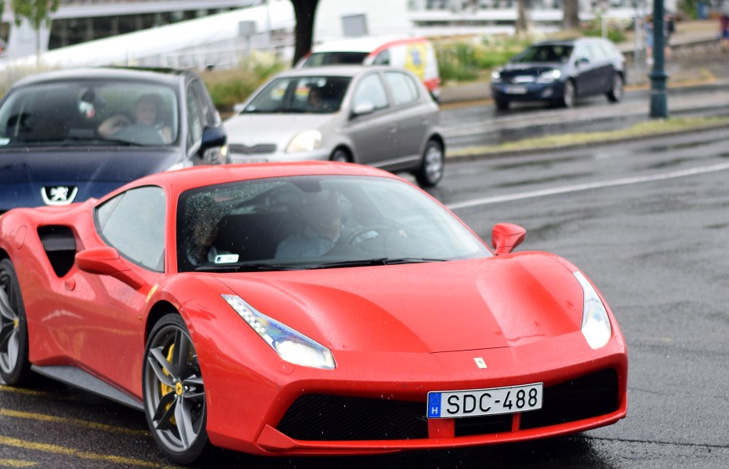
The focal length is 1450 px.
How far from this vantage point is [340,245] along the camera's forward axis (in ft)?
21.4

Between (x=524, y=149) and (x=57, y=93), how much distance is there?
1242 centimetres

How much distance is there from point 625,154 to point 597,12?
4105 centimetres

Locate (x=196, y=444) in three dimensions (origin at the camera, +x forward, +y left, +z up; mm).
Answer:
(5761, 662, -826)

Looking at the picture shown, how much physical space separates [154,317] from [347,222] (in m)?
1.03

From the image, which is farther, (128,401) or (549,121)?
(549,121)

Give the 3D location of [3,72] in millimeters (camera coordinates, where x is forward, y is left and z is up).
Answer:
(31182, 7669, 3442)

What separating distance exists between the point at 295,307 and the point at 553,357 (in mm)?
1021

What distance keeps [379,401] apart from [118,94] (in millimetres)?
7279

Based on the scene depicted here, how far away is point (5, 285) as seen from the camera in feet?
25.8

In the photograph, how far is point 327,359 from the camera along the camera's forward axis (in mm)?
5431

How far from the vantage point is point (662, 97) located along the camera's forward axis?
27618 millimetres

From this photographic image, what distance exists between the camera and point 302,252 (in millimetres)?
6425

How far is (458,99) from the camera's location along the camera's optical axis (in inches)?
1508

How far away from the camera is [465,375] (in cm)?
540

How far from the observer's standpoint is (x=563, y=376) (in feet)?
18.3

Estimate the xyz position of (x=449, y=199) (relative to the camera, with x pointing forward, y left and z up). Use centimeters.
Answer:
(1686, -99, 41)

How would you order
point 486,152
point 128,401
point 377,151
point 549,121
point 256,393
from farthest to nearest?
point 549,121, point 486,152, point 377,151, point 128,401, point 256,393

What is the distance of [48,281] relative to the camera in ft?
23.8

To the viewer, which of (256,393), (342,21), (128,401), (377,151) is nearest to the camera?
(256,393)

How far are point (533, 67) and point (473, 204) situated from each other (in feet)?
62.7

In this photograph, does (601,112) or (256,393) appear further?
(601,112)

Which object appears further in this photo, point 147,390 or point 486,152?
point 486,152
